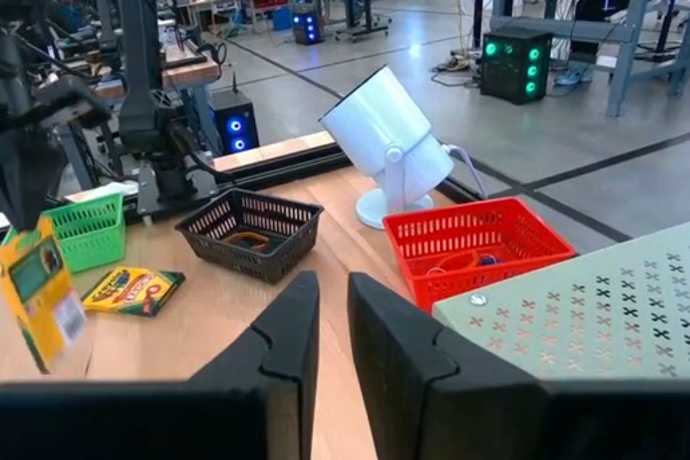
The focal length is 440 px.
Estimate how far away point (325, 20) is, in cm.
596.6
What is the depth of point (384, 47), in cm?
525.8
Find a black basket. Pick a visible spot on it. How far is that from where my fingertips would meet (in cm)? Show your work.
Where the fingertips would meet: at (339, 291), depth ~ 10.9 cm
Black basket: at (242, 211), depth ~ 60.7 cm
Forward = object depth - fingertip depth = 60.7 - 10.9 = 49.8 cm
Right of the fingertips ~ -8.6 cm
Down from the fingertips ~ -2.6 cm
Total distance = sqrt(forward**2 + right**2 + down**2) = sqrt(49.8**2 + (-8.6)**2 + (-2.6)**2) = 50.6 cm
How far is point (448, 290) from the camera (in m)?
0.40
